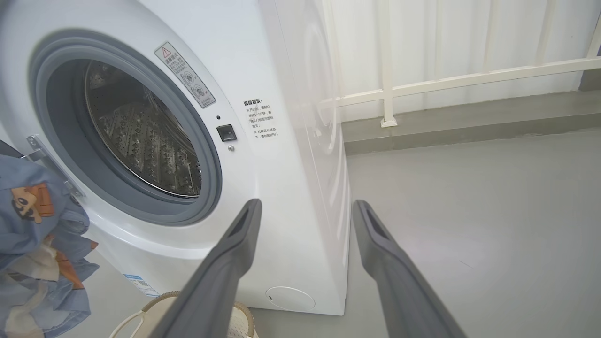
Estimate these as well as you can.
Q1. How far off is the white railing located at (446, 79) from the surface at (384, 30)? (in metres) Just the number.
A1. 0.313

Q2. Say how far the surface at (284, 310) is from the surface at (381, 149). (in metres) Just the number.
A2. 0.744

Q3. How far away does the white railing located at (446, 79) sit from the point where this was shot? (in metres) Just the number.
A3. 0.889

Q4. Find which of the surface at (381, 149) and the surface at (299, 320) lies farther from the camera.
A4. surface at (381, 149)

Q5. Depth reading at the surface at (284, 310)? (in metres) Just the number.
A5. 0.532

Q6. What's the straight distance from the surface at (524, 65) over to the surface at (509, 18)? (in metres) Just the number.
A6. 0.198

